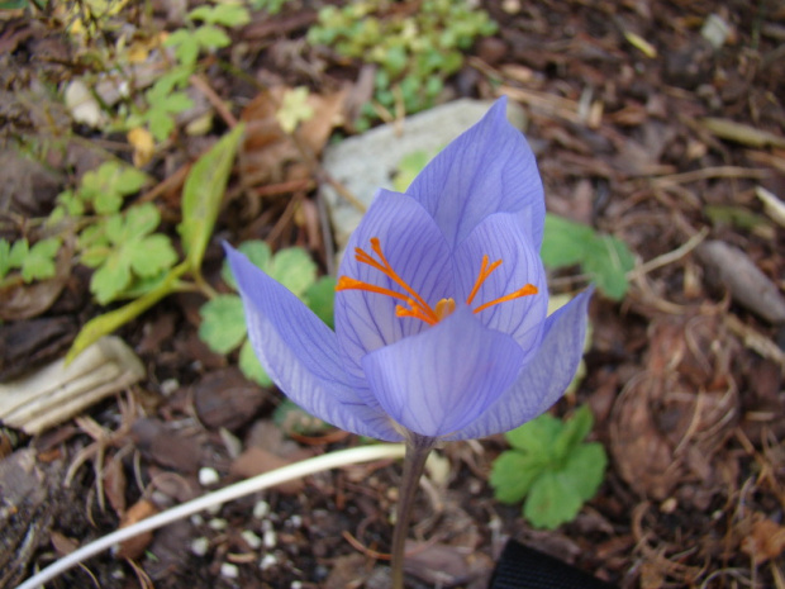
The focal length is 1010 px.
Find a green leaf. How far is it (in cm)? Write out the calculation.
Location: (207, 195)
Edges: (191, 269), (238, 124)
Size in pixels = √((238 − 191)² + (269 − 124)²) = 152 px
True size ≈ 3.8 cm
Distance = focal length × true size ÷ size in pixels = 1010 × 3.8 ÷ 152 = 25.2 cm
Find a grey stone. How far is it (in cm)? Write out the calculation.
Location: (389, 150)
Edges: (326, 198), (510, 101)
Size in pixels = √((510 − 326)² + (198 − 101)²) = 208 px
True size ≈ 6.3 cm
Distance = focal length × true size ÷ size in pixels = 1010 × 6.3 ÷ 208 = 30.6 cm
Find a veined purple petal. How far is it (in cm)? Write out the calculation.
Location: (407, 261)
Edges: (353, 380), (417, 203)
Size in pixels = √((417 − 353)² + (380 − 203)²) = 188 px
True size ≈ 3.0 cm
Distance = focal length × true size ÷ size in pixels = 1010 × 3.0 ÷ 188 = 16.1 cm
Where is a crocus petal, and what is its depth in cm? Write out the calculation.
Location: (301, 352)
Edges: (226, 248), (383, 438)
Size in pixels = √((383 − 226)² + (438 − 248)²) = 246 px
True size ≈ 3.6 cm
Distance = focal length × true size ÷ size in pixels = 1010 × 3.6 ÷ 246 = 14.8 cm
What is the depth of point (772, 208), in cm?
30.9
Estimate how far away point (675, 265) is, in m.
0.293
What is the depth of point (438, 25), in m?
0.343
